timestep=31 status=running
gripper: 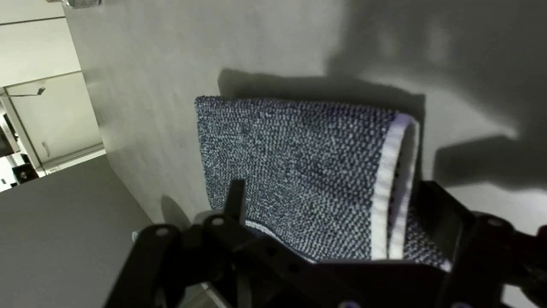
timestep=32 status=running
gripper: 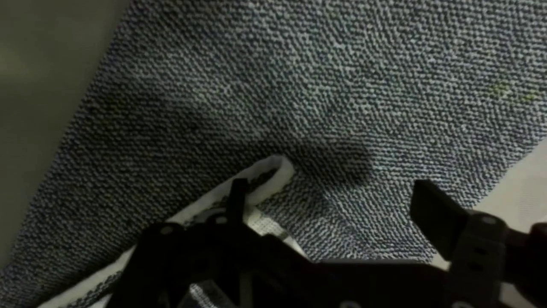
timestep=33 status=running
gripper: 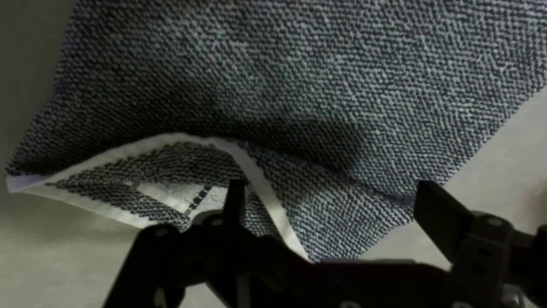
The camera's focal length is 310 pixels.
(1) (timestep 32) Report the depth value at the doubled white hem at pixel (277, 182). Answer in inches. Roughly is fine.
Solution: 6 inches
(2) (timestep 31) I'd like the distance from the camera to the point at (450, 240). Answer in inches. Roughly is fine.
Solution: 5 inches
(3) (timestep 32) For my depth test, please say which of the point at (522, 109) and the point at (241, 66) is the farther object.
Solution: the point at (522, 109)
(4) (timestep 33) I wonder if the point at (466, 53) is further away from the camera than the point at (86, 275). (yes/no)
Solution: no
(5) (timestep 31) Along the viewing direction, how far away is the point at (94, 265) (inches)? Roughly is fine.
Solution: 29 inches
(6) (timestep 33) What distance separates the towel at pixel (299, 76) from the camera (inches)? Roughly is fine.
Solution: 7 inches
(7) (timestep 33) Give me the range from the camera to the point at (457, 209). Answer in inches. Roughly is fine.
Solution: 5 inches
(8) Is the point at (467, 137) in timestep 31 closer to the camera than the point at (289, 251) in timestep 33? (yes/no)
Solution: no
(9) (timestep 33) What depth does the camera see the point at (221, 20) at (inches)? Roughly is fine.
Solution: 6 inches
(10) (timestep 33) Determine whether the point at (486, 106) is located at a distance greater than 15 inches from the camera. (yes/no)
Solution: no
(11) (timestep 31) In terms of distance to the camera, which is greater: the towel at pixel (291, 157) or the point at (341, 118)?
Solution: the towel at pixel (291, 157)
